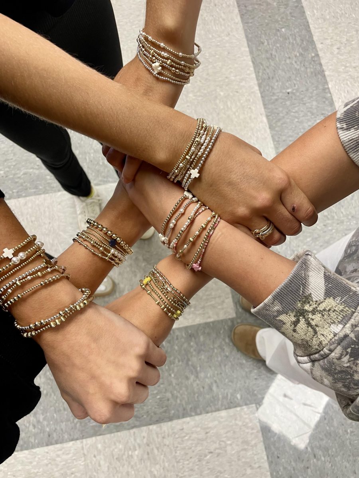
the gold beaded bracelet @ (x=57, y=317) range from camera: 0.427 m
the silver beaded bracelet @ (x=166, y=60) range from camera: 0.462 m
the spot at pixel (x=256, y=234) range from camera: 0.465 m
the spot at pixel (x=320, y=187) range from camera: 0.468 m
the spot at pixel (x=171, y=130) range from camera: 0.433 m
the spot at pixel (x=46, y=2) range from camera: 0.436 m
